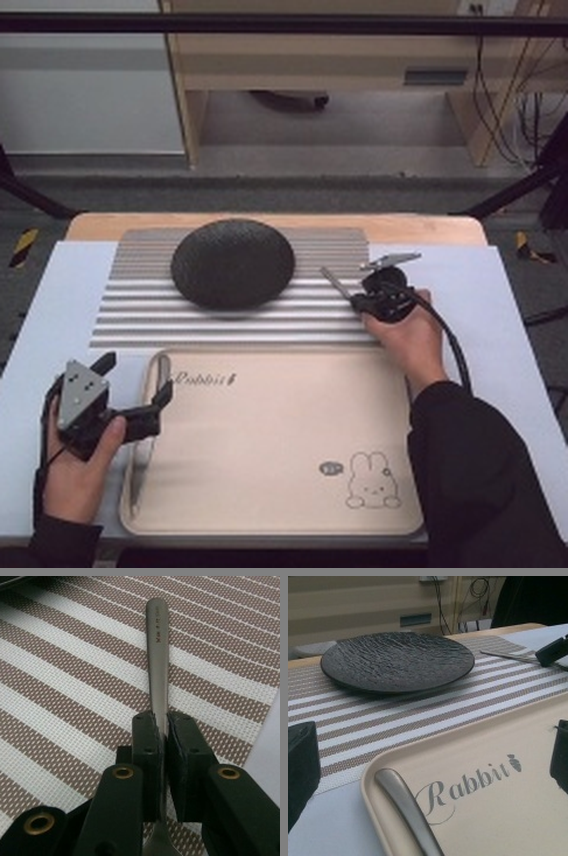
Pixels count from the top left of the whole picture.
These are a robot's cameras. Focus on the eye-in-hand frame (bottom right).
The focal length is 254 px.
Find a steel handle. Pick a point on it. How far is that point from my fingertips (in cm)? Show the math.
Where the fingertips would meet: at (429, 732), depth ≈ 11.4 cm
Steel handle: at (407, 813), depth ≈ 16.6 cm
Ahead = object depth - fingertip depth = 16.6 - 11.4 = 5.2 cm
Right of the fingertips ≈ -1.0 cm
Down from the fingertips ≈ 5.7 cm
Distance = √(ahead² + right² + down²) = √(5.2² + (-1.0)² + 5.7²) = 7.8 cm
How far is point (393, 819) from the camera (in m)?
0.165
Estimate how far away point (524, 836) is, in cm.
15.7
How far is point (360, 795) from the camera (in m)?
0.185
